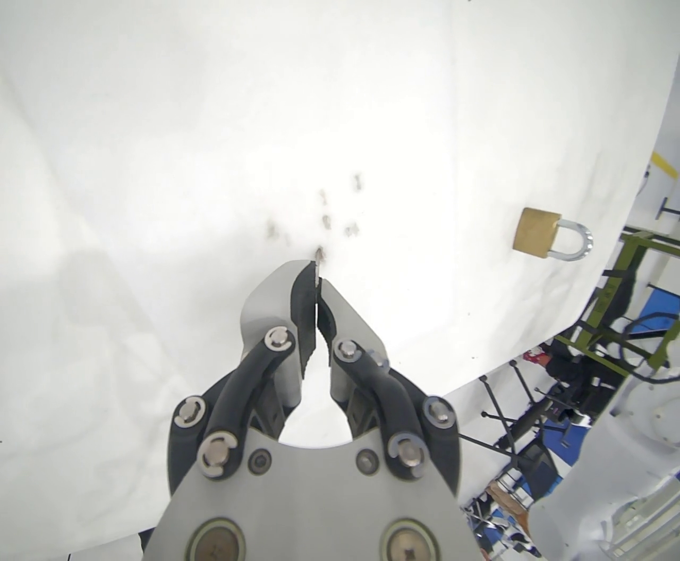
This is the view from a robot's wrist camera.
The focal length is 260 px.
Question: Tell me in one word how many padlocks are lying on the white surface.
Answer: One

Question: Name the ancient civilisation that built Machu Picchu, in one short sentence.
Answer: Machu Picchu was built by the Inca.

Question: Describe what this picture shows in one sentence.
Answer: A robot gripper with its jaws nearly closed points over a white surface with a few small dark smudges and a brass padlock on the right, while a cluttered workspace is visible beyond the edge.

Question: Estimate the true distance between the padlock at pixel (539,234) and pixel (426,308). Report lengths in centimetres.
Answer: about 13.6 cm

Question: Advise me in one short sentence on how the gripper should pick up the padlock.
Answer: Open the jaws, line them up across the sides of the brass body, and close them firmly before lifting.

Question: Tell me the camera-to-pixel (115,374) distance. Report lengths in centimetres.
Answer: about 13.7 cm

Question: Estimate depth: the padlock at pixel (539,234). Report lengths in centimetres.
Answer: about 24.1 cm

